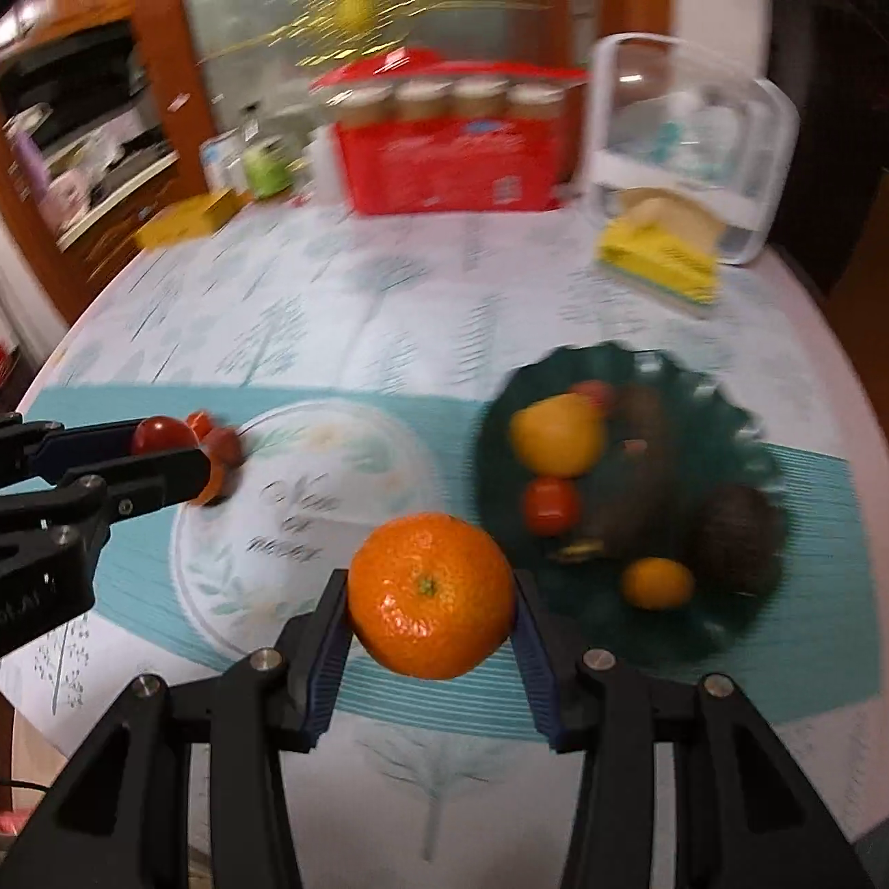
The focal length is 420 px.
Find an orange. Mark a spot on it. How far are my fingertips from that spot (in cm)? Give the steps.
Where the fingertips would meet: at (434, 585), depth ≈ 12.9 cm
Orange: at (430, 581), depth ≈ 9.5 cm
Ahead = object depth − fingertip depth = 9.5 − 12.9 = -3.4 cm
Right of the fingertips ≈ -0.1 cm
Down from the fingertips ≈ -1.1 cm
Total distance = √(ahead² + right² + down²) = √((-3.4)² + (-0.1)² + (-1.1)²) = 3.6 cm
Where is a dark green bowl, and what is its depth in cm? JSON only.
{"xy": [719, 440], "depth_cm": 26.3}
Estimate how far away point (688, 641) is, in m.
0.19
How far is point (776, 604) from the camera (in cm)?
20.7
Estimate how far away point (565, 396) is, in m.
0.24
